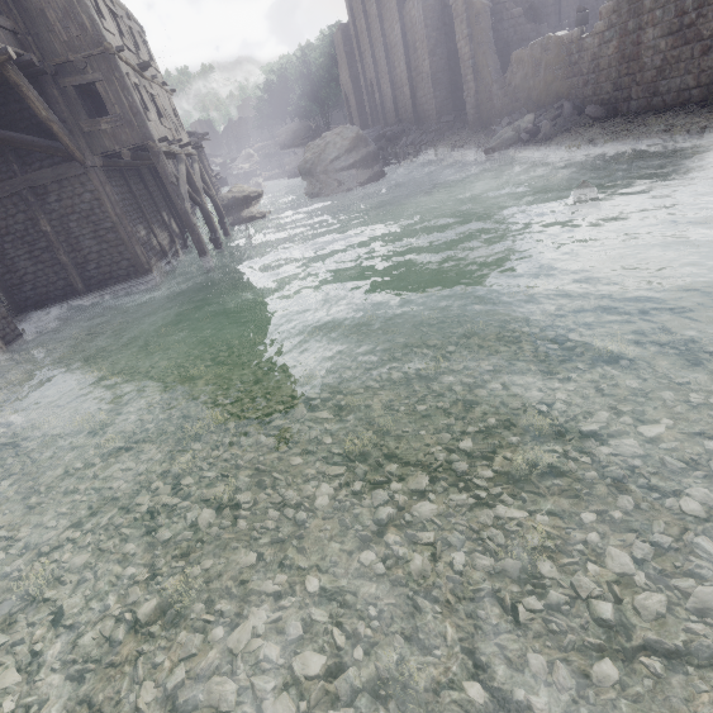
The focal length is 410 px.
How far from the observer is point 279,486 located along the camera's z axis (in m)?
4.65

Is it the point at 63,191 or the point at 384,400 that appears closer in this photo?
the point at 384,400

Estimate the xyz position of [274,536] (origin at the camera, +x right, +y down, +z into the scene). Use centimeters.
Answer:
(-86, 186, 408)

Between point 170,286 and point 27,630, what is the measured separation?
13.2 meters

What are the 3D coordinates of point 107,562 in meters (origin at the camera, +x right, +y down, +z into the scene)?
(-2.71, 2.24, 4.21)

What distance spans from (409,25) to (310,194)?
14.3 meters

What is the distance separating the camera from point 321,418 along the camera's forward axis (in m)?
5.80

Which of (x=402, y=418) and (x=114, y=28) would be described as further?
(x=114, y=28)

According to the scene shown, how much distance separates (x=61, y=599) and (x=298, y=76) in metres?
72.7

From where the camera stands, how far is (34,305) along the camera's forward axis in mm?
15036

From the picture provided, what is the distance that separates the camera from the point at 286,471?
4945 mm

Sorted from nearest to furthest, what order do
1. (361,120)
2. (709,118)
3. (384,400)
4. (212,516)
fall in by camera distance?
1. (212,516)
2. (384,400)
3. (709,118)
4. (361,120)

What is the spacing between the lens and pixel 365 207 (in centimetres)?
2023

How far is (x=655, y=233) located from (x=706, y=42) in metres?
9.69

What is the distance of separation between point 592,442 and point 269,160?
84306mm

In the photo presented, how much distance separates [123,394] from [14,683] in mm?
5274

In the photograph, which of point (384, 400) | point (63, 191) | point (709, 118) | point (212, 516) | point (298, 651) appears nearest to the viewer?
point (298, 651)

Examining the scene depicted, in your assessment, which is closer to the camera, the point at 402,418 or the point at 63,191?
the point at 402,418

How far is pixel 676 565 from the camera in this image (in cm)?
310

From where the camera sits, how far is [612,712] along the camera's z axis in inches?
96.7

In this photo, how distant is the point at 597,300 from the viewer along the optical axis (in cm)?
696

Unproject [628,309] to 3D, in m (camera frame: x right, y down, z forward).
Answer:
(4.19, -0.71, 6.47)

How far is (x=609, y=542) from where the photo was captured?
11.1 ft
